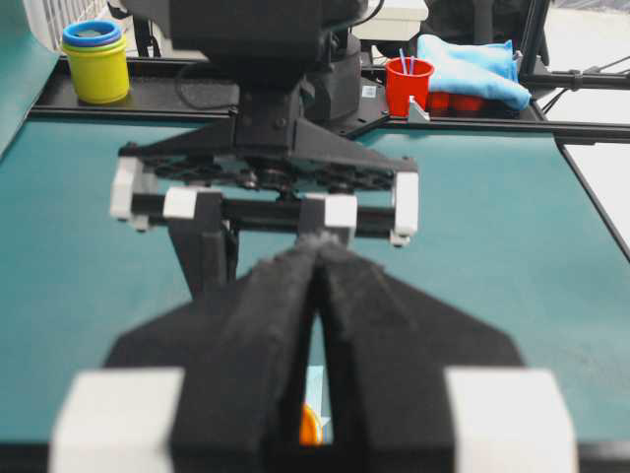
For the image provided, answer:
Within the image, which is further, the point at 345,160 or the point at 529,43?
the point at 529,43

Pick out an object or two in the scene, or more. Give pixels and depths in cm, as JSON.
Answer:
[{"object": "blue cloth", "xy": [472, 67], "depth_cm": 82.5}, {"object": "red cup", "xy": [409, 86], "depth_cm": 75.6}]

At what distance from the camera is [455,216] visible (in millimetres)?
610

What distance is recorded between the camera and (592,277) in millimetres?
550

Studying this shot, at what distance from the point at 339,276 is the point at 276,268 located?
0.034 feet

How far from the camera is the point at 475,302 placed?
51.9cm

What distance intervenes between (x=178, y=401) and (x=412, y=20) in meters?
1.302

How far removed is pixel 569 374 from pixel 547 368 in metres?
0.016

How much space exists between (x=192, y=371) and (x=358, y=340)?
1.9 centimetres

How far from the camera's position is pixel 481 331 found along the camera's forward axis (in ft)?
0.245

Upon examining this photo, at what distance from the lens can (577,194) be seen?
0.654 meters

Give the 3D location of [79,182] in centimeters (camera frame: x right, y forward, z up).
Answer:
(-22.7, 63.3, 5.0)

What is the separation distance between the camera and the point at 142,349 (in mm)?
72

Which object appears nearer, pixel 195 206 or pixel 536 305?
pixel 195 206

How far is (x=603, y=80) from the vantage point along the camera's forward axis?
0.918 m

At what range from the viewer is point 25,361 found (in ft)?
1.488

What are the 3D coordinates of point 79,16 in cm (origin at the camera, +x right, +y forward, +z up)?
(-32.2, 89.5, 31.0)

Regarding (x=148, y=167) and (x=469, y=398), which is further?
(x=148, y=167)
